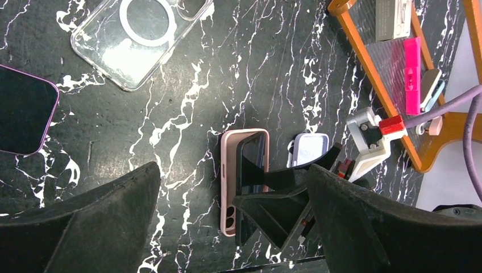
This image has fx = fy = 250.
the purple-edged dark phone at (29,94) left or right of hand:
Left
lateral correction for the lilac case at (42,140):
Left
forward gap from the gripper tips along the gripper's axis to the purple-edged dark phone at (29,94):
8.8cm
